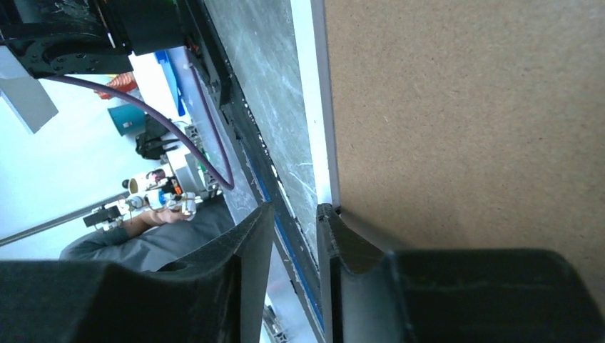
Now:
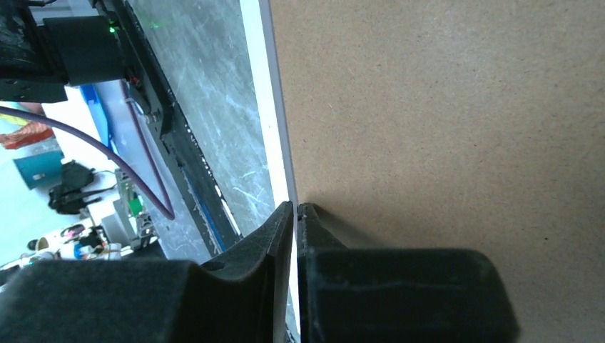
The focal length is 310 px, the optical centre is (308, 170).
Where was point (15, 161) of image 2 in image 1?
[109, 110]
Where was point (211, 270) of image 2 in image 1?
on the gripper
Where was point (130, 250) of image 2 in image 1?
[201, 199]
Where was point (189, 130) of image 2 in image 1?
[246, 105]
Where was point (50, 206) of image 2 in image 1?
[137, 151]
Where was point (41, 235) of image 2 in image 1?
[131, 176]
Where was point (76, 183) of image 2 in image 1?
[157, 131]
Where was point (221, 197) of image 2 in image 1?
[277, 178]
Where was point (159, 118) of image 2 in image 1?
[217, 89]
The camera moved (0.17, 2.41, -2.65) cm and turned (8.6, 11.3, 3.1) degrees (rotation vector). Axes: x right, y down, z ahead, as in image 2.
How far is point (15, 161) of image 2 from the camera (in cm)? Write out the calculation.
Same point in image 1: (109, 110)
Lens distortion: small
With the camera's turn undone = (109, 110) rotated by (-8.6, -11.3, -3.1) degrees = (11, 166)
Parallax in y = 166 − 161 = 5 px, too small to triangulate
Depth ≈ 201.1 cm
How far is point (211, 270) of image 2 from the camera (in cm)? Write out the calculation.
Same point in image 1: it moves with the camera, so can't triangulate
Depth ≈ 7.0 cm
